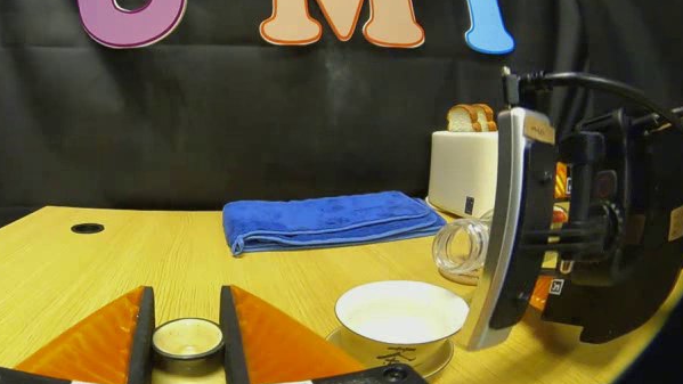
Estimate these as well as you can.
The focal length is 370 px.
> Compute the depth of the folded blue towel @ (x=324, y=220) in camera coordinates. Report lengths in centimetres. Not visible? Then just say "NOT_FOUND".
Looks like 56.9 cm.
> Find the uncovered white teacup. Give the pixel, then the depth in centimetres. Not visible? Then just say "NOT_FOUND".
(x=400, y=315), 22.2 cm
> Give a pixel on a white toaster, and its distance along the optical axis in centimetres. Not visible? Then just say "NOT_FOUND".
(x=464, y=168), 59.9 cm
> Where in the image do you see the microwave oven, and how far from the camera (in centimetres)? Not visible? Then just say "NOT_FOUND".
NOT_FOUND
